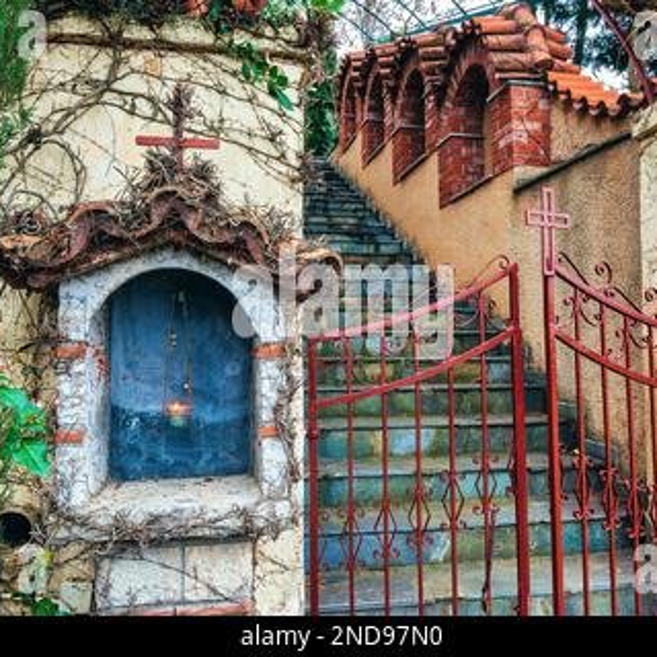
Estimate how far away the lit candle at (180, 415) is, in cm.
241.0
